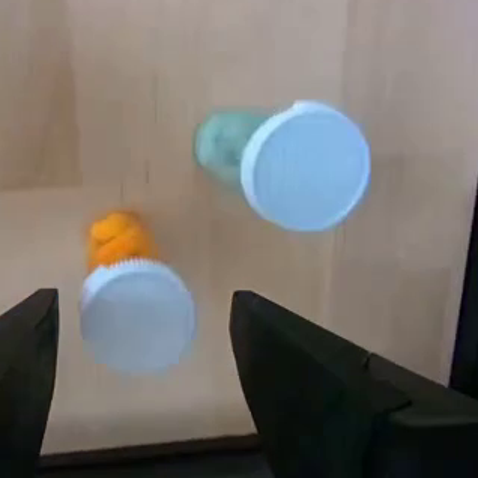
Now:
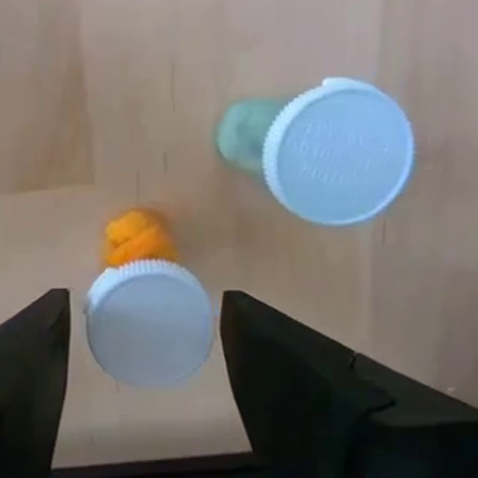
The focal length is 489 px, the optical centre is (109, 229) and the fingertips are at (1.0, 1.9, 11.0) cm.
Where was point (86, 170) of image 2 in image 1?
[72, 173]
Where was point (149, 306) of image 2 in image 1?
[136, 301]
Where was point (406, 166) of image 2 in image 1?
[363, 181]
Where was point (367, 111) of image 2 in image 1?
[331, 132]
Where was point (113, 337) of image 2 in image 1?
[104, 330]
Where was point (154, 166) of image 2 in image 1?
[136, 170]
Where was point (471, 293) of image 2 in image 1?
[418, 290]
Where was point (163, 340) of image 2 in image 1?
[154, 330]
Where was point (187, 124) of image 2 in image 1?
[167, 133]
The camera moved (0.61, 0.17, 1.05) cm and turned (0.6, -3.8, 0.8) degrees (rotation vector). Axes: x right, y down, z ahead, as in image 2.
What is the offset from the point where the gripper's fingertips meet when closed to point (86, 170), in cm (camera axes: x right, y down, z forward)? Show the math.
Same point in image 1: (72, 173)
Lens distortion: small
Without the rotation = (72, 173) rotated by (-0.6, 3.8, -0.8) degrees = (104, 179)
Parallax in x = 104 - 86 = 18 px
Pixels from centre = 104 - 109 = -5 px
Depth = (focal length * move right - pixels from centre * move ahead) / parallax = (489 * 0.61 - (-5) * 1.05) / 18 = (298.29 - (-5.25)) / 18 = 303.54 / 18 = 16.9 cm
Right of the camera = (x - centre x) * depth / focal length = (86 - 109) * 16.9 / 489 = -0.8 cm
Down from the camera = (y - centre y) * depth / focal length = (170 - 229) * 16.9 / 489 = -2.0 cm
From the fingertips = (right, down, depth) - fingertips = (-0.8, -2.0, 16.9) - (1.0, 1.9, 11.0) = (-1.8, -3.9, 5.9) cm
If I closed now, would that point be between the fingertips? no
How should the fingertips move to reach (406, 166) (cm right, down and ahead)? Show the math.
Same point in image 1: (363, 181)
Lens distortion: small
Without the rotation = (363, 181) rotated by (-0.6, 3.8, -0.8) degrees = (405, 181)
Parallax in y = 181 - 166 = 15 px
Pixels from centre = 181 - 229 = -48 px
Depth = (focal length * move down - pixels from centre * move ahead) / parallax = (489 * 0.17 - (-48) * 1.05) / 15 = (83.13 - (-50.4)) / 15 = 133.53 / 15 = 8.9 cm
Right of the camera = (x - centre x) * depth / focal length = (406 - 109) * 8.9 / 489 = 5.4 cm
Down from the camera = (y - centre y) * depth / focal length = (166 - 229) * 8.9 / 489 = -1.1 cm
From the fingertips = (right, down, depth) - fingertips = (5.4, -1.1, 8.9) - (1.0, 1.9, 11.0) = (4.4, -3.0, -2.1) cm
If I closed now, would that point be between the fingertips? no
